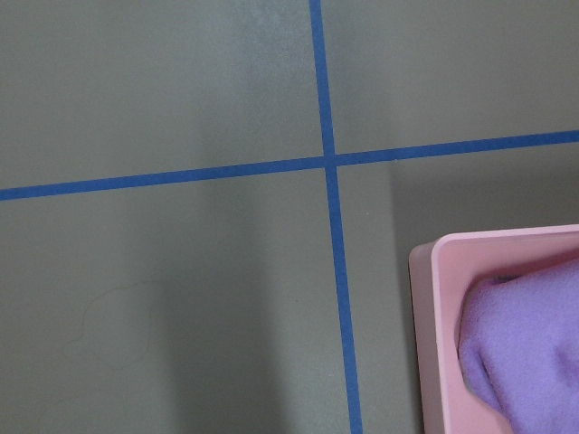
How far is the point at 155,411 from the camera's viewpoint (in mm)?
361

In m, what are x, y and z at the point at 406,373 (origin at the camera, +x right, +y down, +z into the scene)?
(0.098, 0.133, 0.352)

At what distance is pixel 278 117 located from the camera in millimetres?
368

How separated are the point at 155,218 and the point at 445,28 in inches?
11.97

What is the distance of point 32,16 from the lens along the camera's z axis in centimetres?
38.4

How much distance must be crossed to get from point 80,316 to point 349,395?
0.801ft

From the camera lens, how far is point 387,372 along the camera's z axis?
35.3cm

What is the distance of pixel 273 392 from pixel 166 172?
213 mm

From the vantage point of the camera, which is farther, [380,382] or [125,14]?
[125,14]

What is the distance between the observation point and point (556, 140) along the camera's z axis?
0.36m

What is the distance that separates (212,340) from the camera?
14.23 inches

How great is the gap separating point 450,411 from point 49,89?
45.1 cm

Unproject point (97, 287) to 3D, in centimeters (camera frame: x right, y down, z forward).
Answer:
(-17.0, 6.4, 36.8)

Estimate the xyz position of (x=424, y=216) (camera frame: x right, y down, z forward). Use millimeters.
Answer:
(115, 1, 358)

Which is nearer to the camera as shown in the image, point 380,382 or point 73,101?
point 380,382

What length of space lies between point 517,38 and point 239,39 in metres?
0.24

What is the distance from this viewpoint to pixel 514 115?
1.176 feet

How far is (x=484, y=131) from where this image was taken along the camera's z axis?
0.36 meters

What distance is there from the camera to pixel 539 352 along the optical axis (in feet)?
1.06

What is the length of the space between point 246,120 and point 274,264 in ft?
0.42
